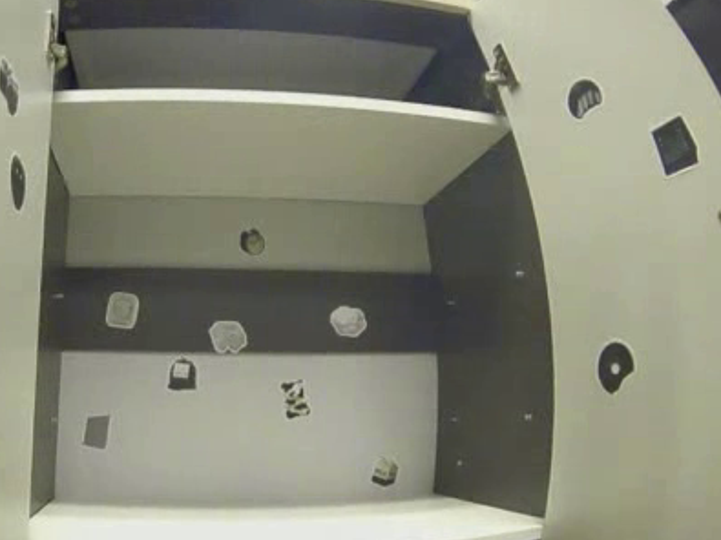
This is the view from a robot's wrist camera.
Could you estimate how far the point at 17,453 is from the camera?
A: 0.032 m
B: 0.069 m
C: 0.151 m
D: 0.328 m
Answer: D
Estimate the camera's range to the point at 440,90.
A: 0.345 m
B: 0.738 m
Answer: B
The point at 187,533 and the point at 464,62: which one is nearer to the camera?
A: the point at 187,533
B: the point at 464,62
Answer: A
